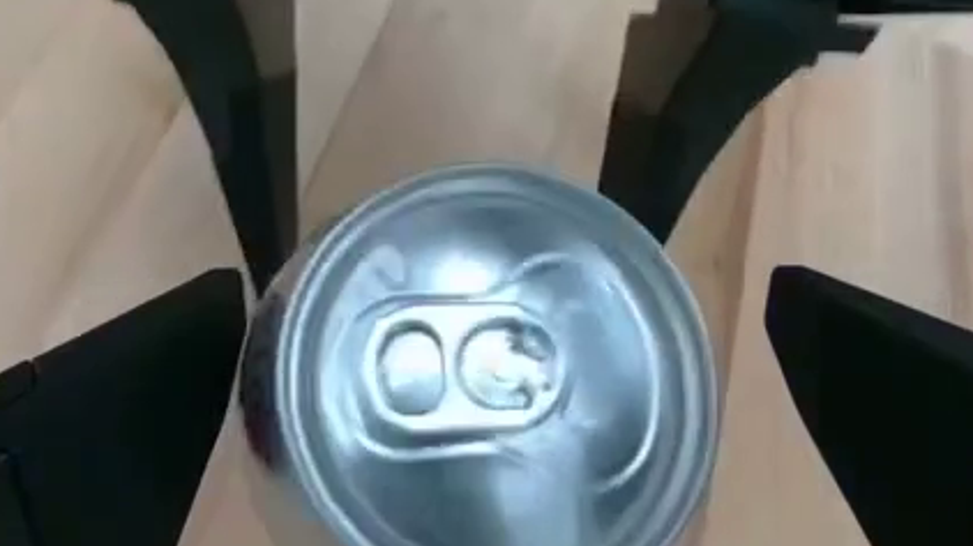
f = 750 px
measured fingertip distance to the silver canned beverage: 0.9 inches
